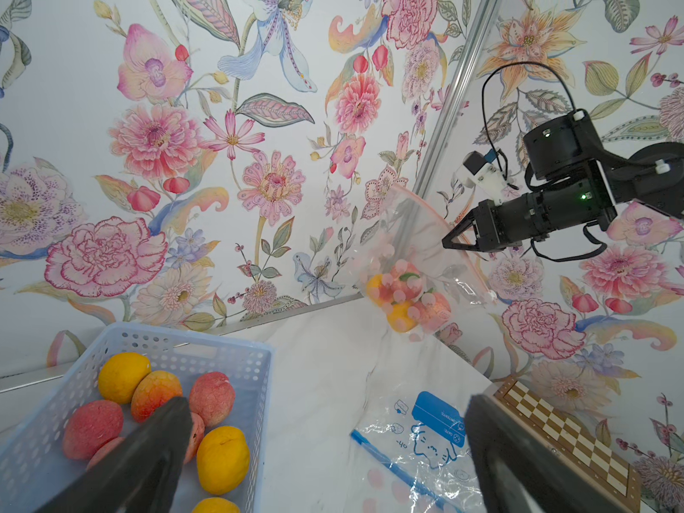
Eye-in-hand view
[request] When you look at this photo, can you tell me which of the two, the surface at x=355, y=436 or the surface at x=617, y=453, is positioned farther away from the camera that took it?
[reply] The surface at x=617, y=453
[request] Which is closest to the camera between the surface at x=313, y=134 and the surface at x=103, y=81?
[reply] The surface at x=103, y=81
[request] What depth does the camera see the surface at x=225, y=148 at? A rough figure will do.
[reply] 49 cm
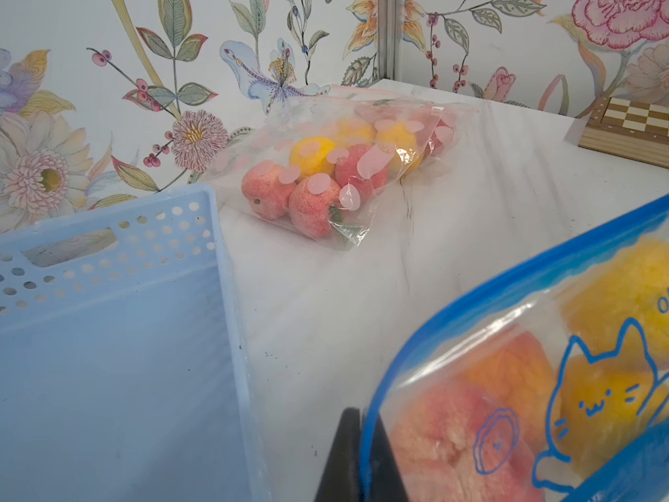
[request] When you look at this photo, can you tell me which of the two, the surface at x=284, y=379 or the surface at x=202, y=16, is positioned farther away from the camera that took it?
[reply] The surface at x=202, y=16
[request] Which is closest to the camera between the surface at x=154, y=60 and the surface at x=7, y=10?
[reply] The surface at x=7, y=10
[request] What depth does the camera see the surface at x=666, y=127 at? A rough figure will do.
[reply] 41 cm
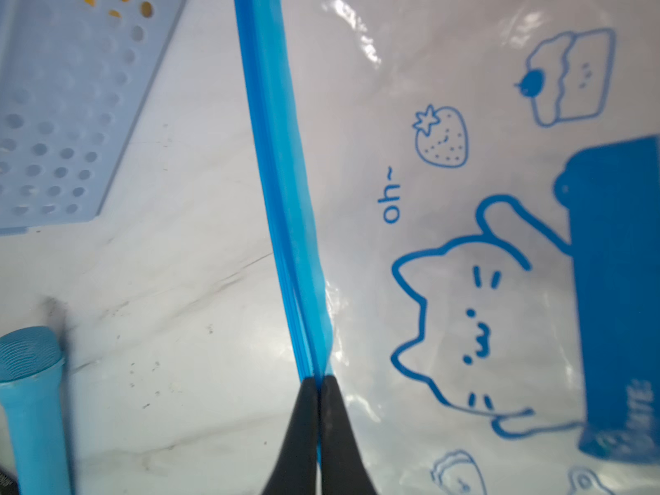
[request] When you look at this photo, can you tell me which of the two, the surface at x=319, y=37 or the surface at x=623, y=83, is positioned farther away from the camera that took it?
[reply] The surface at x=319, y=37
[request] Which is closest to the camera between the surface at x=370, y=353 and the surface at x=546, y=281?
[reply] The surface at x=546, y=281
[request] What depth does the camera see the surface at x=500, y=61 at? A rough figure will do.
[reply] 13 cm
